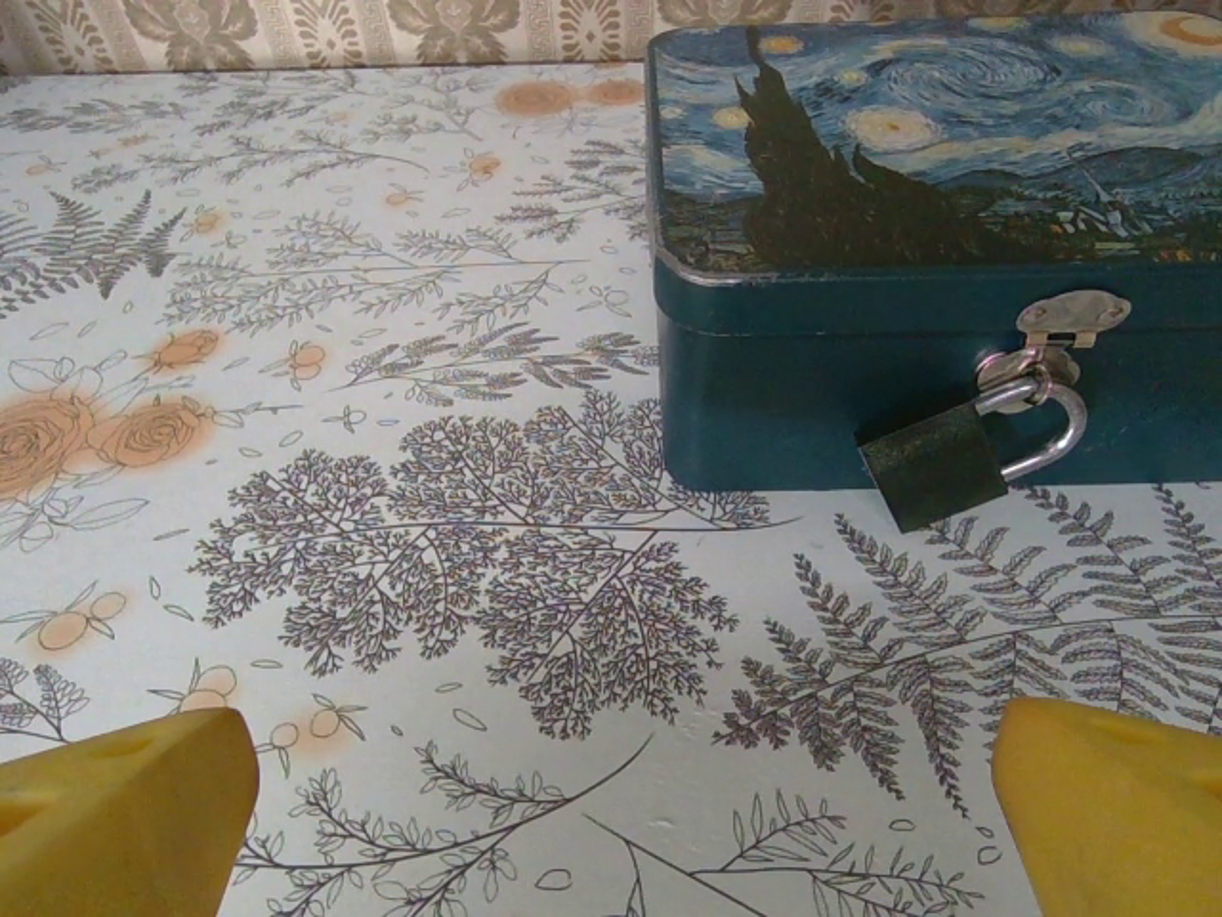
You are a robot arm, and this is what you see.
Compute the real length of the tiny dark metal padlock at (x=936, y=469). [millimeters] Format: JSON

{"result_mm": 50}

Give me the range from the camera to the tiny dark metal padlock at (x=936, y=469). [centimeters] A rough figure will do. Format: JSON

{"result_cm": 18}

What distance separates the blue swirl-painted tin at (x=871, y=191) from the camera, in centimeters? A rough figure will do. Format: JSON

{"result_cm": 17}

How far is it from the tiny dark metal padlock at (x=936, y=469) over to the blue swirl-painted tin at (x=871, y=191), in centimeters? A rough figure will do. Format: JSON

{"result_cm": 7}

